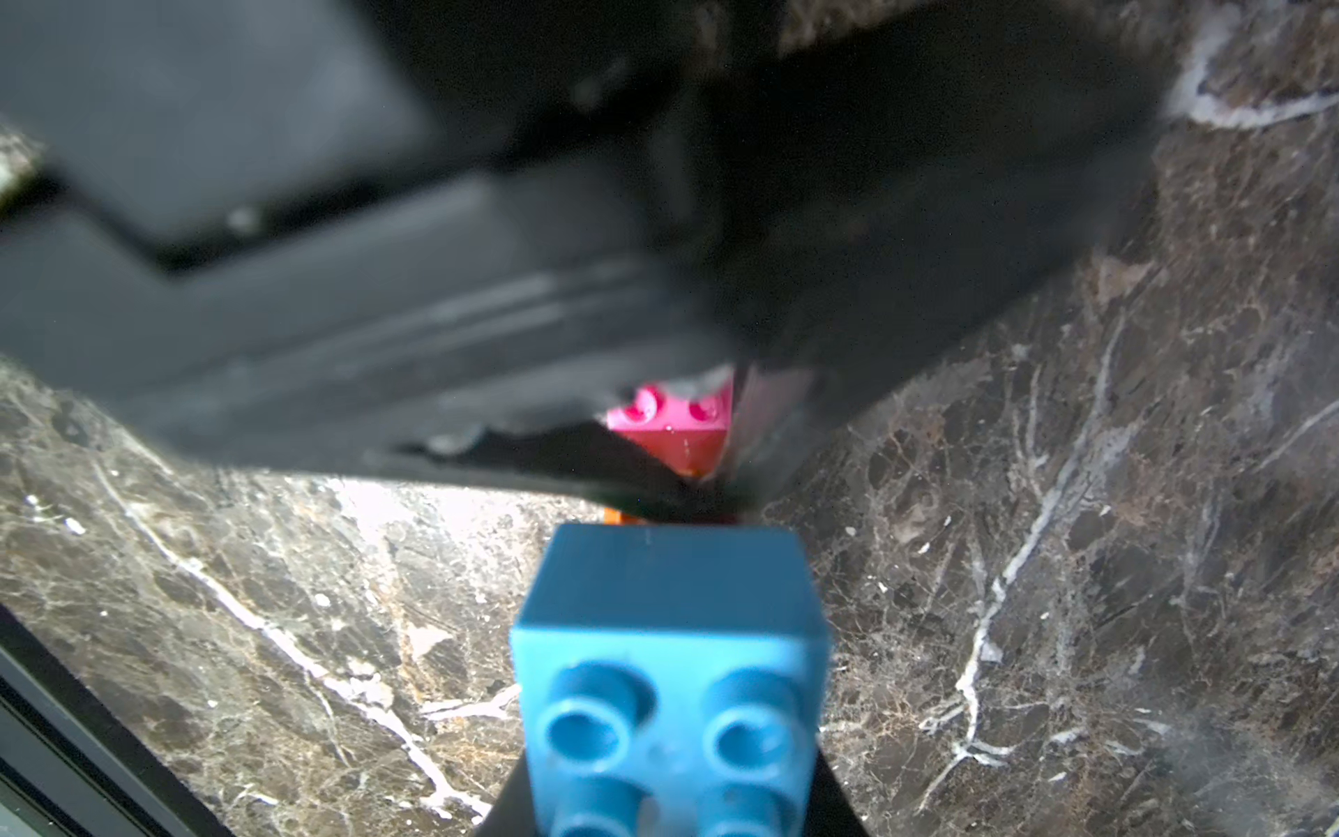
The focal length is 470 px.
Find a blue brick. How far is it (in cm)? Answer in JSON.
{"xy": [671, 643], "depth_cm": 4.7}
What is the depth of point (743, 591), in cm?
5.2
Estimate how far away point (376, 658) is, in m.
0.17
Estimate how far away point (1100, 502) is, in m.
0.17
